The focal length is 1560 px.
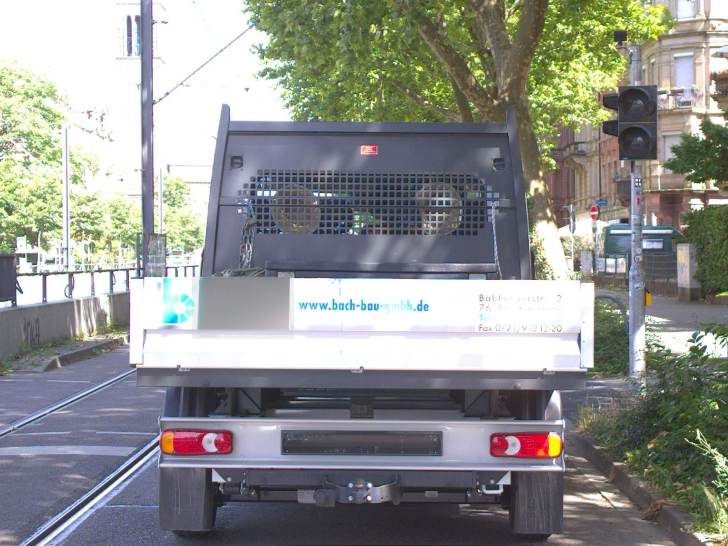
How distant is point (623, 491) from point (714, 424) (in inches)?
28.5

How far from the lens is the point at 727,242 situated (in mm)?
38862

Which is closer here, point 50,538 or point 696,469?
point 50,538

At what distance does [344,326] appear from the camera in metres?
6.84

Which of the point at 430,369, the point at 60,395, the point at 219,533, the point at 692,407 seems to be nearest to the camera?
the point at 430,369

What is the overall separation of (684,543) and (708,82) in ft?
237

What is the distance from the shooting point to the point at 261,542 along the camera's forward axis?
809cm

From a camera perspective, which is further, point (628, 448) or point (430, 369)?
point (628, 448)

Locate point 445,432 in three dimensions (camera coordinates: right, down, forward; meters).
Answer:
(0.42, 0.81, 8.00)

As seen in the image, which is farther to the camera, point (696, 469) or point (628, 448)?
point (628, 448)

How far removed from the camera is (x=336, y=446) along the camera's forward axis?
7297mm

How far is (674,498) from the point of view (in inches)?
355

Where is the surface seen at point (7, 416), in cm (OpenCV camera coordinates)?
(-333, 133, 1458)

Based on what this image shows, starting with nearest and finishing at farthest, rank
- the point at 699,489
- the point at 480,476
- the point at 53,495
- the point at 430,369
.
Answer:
1. the point at 430,369
2. the point at 480,476
3. the point at 699,489
4. the point at 53,495

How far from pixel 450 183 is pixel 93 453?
401 cm

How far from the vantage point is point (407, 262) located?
9.22 meters

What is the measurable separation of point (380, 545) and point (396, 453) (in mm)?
991

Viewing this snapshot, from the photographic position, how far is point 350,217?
923 centimetres

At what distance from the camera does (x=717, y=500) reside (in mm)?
8571

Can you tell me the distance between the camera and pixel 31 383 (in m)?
18.1

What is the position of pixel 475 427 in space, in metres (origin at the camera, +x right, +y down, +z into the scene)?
(0.56, 0.77, 7.82)

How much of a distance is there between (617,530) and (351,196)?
246cm

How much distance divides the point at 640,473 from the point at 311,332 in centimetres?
394
